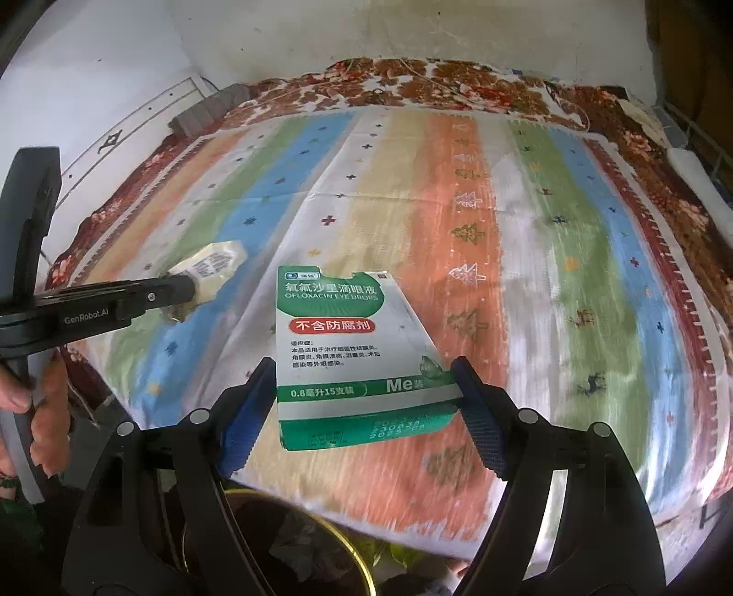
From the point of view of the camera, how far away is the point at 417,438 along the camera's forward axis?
21.0cm

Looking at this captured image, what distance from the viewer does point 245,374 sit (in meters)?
0.263

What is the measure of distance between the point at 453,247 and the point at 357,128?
0.436m

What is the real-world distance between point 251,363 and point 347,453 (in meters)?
0.135

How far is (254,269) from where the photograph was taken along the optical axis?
0.359 m

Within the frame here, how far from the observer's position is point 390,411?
0.301 ft

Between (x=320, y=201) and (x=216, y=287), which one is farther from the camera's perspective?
(x=320, y=201)

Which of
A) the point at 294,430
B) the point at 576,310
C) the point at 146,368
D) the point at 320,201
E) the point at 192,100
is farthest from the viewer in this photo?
the point at 192,100

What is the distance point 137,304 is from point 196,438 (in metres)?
0.109

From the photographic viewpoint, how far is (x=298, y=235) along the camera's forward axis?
1.257 ft

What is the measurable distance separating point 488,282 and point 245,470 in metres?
0.327

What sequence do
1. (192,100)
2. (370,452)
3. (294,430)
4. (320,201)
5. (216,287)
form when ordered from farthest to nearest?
1. (192,100)
2. (320,201)
3. (370,452)
4. (216,287)
5. (294,430)

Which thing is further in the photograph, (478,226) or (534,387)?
(478,226)

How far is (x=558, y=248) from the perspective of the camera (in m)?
0.309

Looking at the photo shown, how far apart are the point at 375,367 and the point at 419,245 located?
26.2 centimetres

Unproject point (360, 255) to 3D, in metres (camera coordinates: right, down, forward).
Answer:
(-0.004, -0.043, 0.346)

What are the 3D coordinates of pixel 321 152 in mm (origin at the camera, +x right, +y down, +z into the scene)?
(-88, -286, 535)

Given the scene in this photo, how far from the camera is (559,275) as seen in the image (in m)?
0.286

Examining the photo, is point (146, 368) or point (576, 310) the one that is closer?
point (576, 310)

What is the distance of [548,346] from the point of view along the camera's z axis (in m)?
0.240

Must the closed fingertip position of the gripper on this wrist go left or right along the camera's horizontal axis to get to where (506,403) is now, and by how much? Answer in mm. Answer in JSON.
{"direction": "right", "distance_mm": 47}

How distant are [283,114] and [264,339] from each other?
0.803 meters

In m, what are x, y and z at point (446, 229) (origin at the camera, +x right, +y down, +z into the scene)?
(0.109, -0.080, 0.355)

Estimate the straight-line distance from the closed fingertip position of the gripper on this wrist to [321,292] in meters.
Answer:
0.041

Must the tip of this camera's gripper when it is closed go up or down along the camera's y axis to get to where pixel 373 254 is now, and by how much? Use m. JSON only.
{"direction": "up", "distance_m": 0.080}

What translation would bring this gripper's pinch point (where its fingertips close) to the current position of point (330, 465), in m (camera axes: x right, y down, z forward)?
(-0.029, 0.113, 0.076)

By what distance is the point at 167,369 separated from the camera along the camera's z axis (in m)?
0.281
